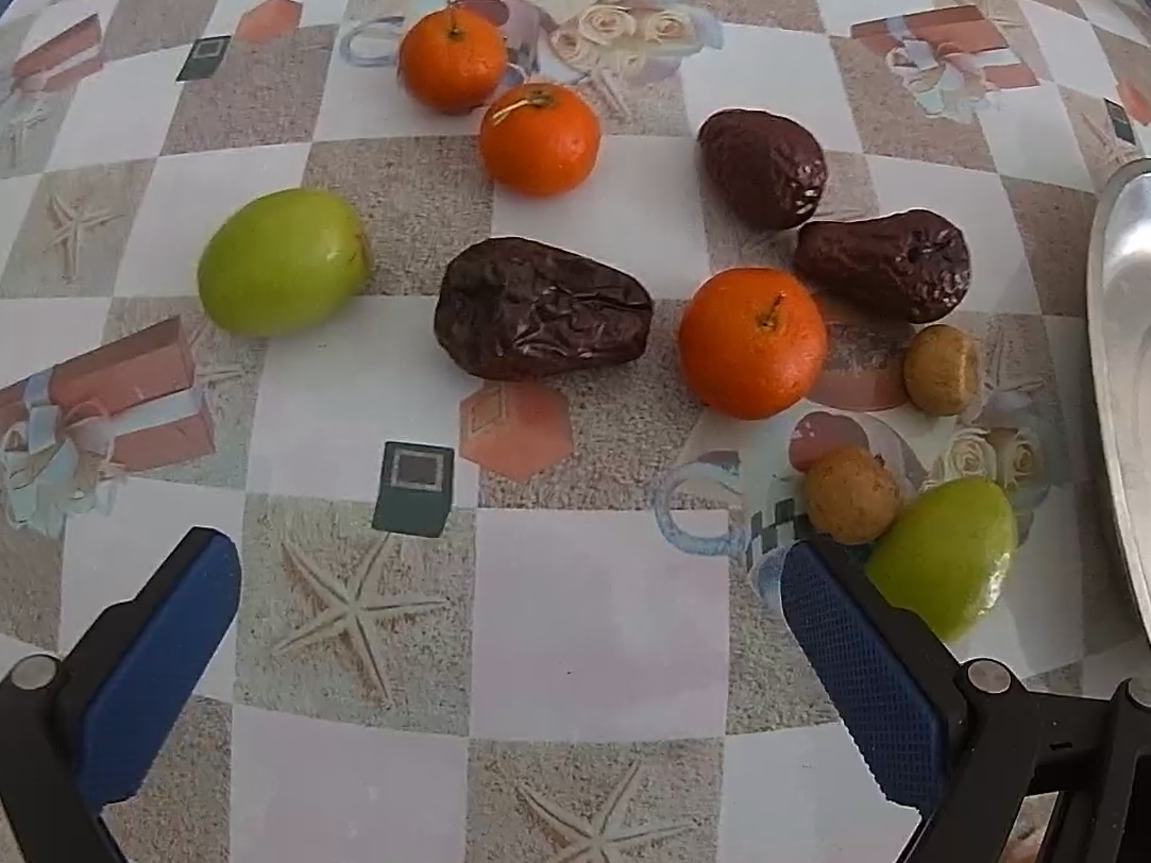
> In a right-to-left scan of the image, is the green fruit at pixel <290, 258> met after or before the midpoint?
After
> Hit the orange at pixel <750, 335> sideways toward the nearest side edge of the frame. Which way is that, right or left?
Right
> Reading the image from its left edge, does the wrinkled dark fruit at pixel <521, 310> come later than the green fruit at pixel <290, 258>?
Yes
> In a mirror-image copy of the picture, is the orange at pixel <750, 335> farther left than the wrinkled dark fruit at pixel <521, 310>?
Yes
